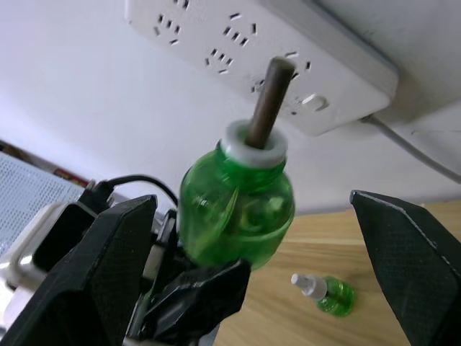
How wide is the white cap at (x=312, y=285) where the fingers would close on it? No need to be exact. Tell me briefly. Best guess: 3 centimetres.
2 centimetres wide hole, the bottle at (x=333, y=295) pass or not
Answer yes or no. no
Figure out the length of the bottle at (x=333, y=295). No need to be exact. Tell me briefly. It's about 9 centimetres long.
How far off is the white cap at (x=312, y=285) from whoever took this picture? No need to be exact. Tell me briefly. The camera is 35 centimetres from the white cap at (x=312, y=285).
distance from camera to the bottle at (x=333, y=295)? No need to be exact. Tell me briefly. Looks like 35 centimetres.
